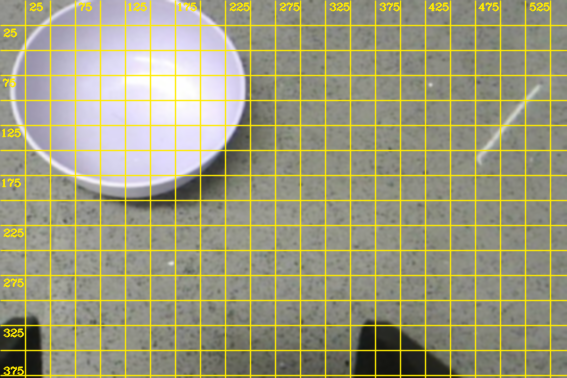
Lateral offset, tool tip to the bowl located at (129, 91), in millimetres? left by 45 millimetres
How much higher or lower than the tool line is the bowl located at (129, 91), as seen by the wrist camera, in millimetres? up by 7 millimetres
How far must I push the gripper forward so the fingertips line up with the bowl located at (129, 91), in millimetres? around 293 millimetres
